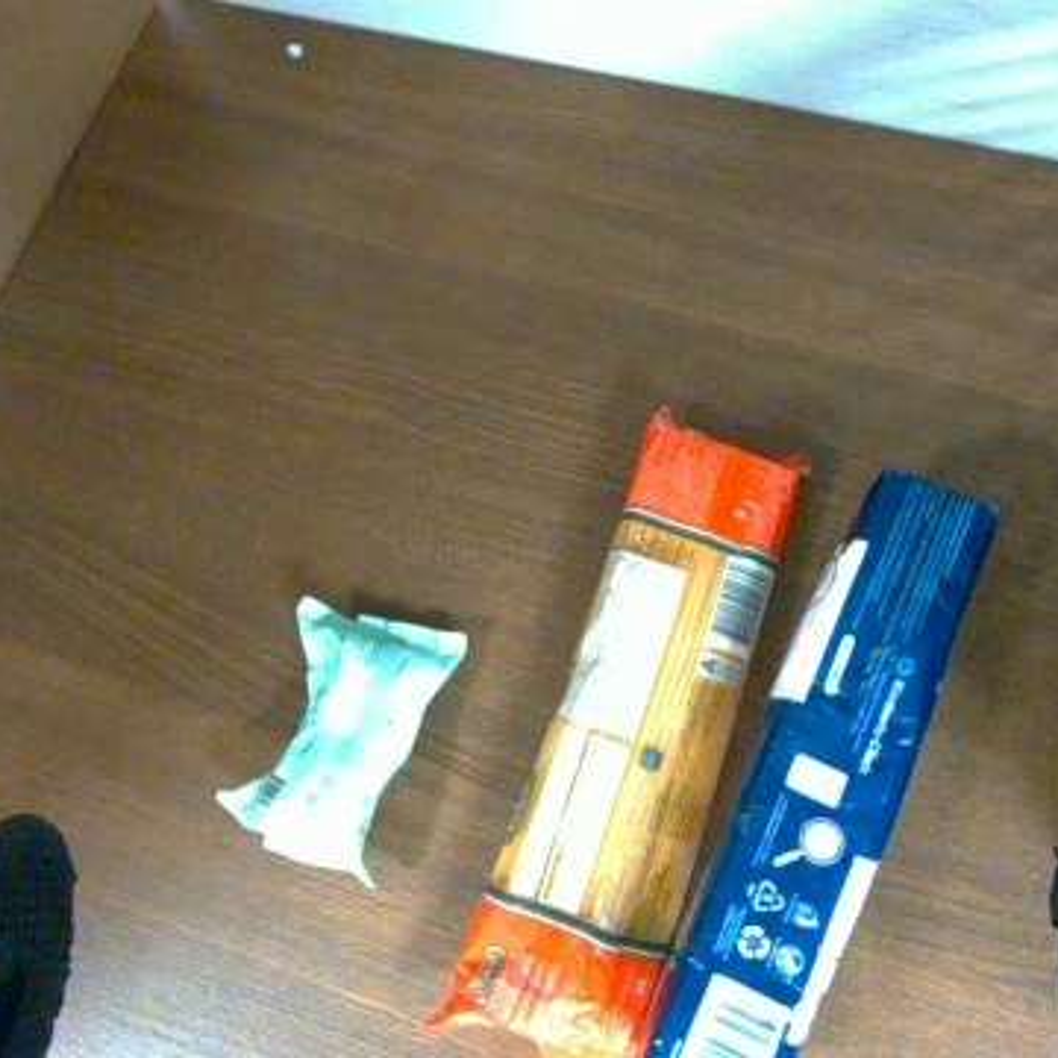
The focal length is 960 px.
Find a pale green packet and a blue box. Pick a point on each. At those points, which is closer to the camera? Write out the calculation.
Pale green packet: at (380, 662), depth ≈ 44.9 cm
Blue box: at (865, 665), depth ≈ 38.9 cm
Compare the depths: 38.9 < 44.9
Closer: blue box
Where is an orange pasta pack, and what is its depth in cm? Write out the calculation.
Location: (577, 915)
Edges: (557, 719), (715, 776)
Apparent span = √((715 - 557)² + (776 - 719)²) = 168 px
Actual span ≈ 7.5 cm
Depth = focal length · actual span / apparent span = 960 · 7.5 / 168 = 42.9 cm
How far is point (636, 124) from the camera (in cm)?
56.2
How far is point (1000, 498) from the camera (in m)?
0.475
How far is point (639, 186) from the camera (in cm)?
54.9
